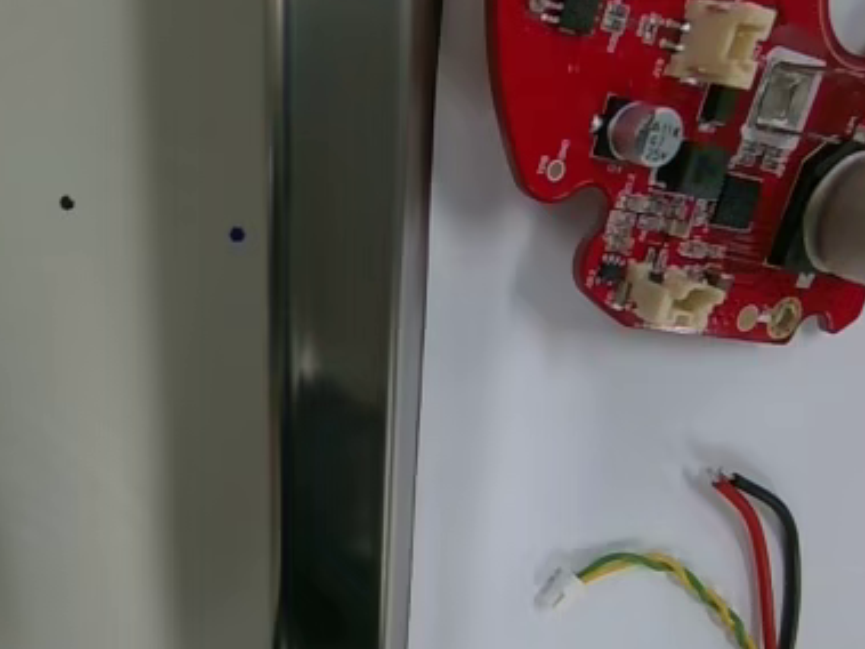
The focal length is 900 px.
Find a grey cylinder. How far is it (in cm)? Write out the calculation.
Location: (845, 222)
Opposite edges: (842, 165), (842, 275)
Apparent span = 275 - 165 = 110 px
Real span ≈ 1.3 cm
Distance = focal length * real span / apparent span = 900 * 1.3 / 110 = 10.6 cm
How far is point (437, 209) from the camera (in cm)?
10.6
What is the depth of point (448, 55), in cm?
10.0
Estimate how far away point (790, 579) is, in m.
0.14
